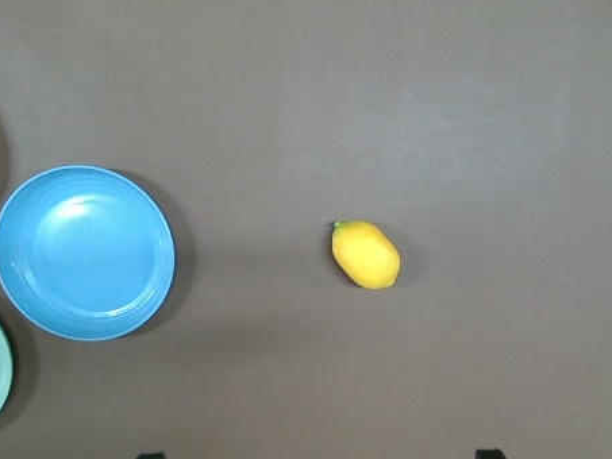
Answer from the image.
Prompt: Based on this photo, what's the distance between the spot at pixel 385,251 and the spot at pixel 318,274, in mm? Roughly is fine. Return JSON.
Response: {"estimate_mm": 100}

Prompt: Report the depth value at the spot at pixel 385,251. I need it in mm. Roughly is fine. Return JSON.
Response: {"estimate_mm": 569}

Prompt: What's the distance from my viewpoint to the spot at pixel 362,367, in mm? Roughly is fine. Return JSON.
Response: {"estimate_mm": 636}

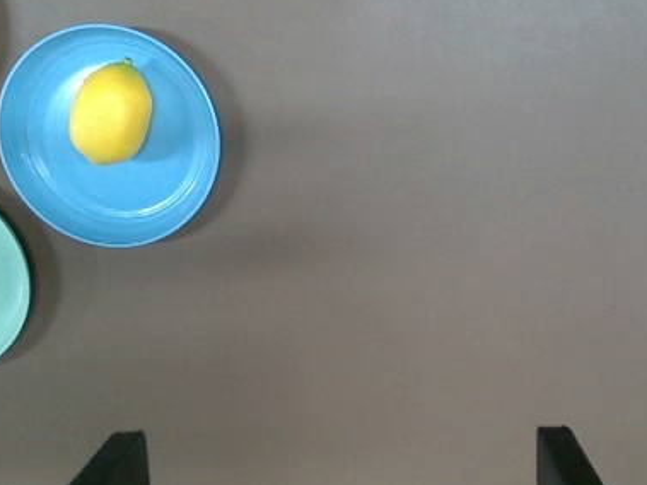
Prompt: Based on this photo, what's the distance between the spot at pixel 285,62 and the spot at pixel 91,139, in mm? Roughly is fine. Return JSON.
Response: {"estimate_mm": 178}

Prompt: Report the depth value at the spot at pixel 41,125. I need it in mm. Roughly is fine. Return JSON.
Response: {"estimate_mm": 622}

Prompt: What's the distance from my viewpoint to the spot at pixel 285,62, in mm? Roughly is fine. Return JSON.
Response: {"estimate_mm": 593}

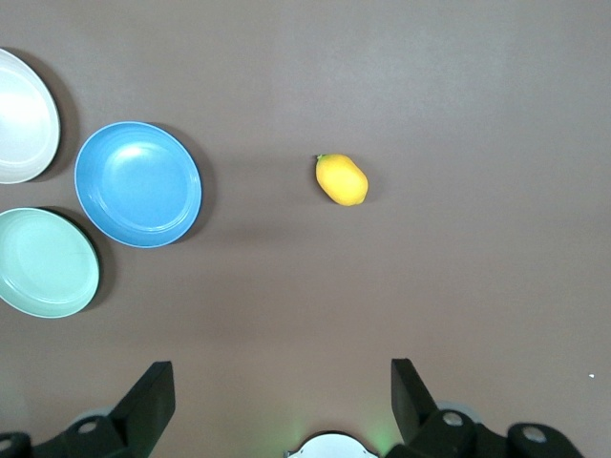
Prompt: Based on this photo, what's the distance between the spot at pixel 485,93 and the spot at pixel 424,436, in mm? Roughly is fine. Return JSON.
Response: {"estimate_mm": 566}

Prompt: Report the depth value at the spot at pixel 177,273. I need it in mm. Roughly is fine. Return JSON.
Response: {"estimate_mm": 648}

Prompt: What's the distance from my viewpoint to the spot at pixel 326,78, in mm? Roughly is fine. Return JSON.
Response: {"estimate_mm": 547}

